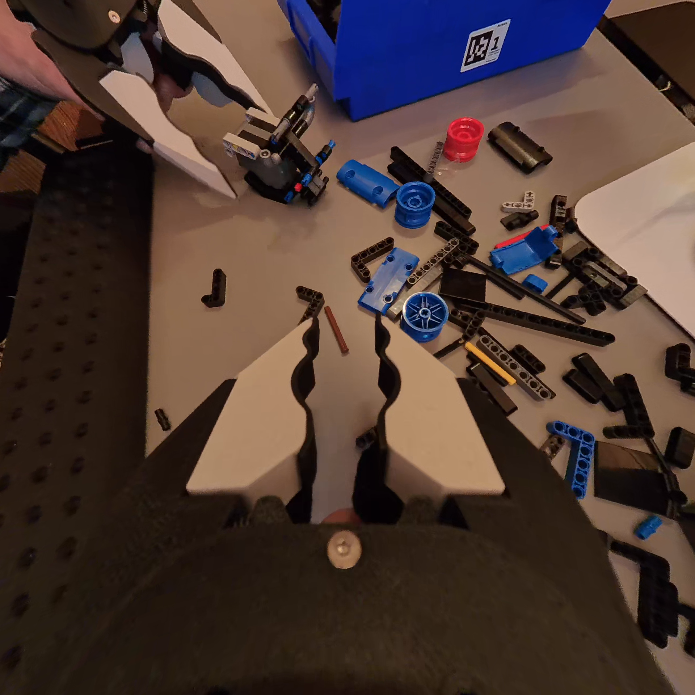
[request] i need the depth for the spot at pixel 50,106
[reply] 259 millimeters
[request] What's the depth of the spot at pixel 22,305 in this frame?
[reply] 223 millimeters
[request] In this picture, how far from the camera is the spot at pixel 581,317?
[reply] 203 millimeters
[request] Camera-to-spot at pixel 45,350 range?
[reply] 207 millimeters
[request] What is the distance between the camera and the spot at pixel 146,327?
[reply] 228 millimeters
[request] I'd like to know which is nearer the camera: the spot at pixel 584,54 or the spot at pixel 325,494.
[reply] the spot at pixel 325,494
[request] distance between the spot at pixel 22,305 and the spot at pixel 581,317?
[reply] 412 millimeters
[request] What is the distance between the spot at pixel 584,54 and the spot at pixel 146,327, measured point to point?
[reply] 507 millimeters
